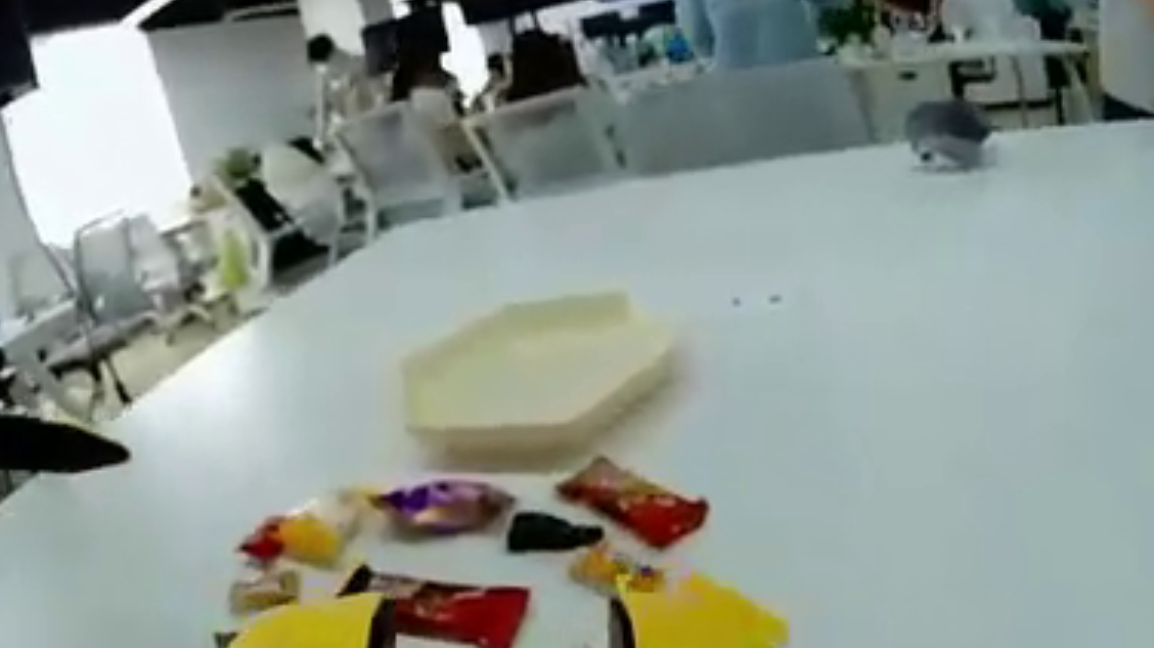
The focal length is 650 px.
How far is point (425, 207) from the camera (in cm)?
246.0
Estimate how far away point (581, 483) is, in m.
0.348
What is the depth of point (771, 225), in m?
0.695
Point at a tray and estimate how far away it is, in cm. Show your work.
Location: (526, 382)
Edge pixels: (407, 403), (671, 365)
Size in the image = sqrt((671 - 407)^2 + (403 - 365)^2) = 267 px
Physical size ≈ 19.4 cm
Depth = focal length * physical size / size in the image = 650 * 19.4 / 267 = 47.2 cm
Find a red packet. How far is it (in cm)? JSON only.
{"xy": [661, 517], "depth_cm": 30.1}
